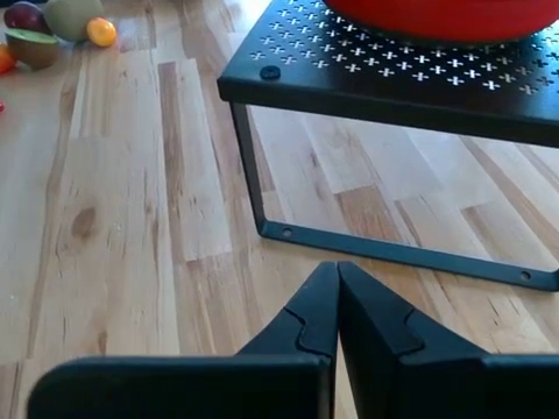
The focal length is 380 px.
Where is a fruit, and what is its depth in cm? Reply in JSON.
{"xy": [33, 45], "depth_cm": 40.9}
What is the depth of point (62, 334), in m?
0.238
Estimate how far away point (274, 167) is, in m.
0.330
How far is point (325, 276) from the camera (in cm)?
9.3
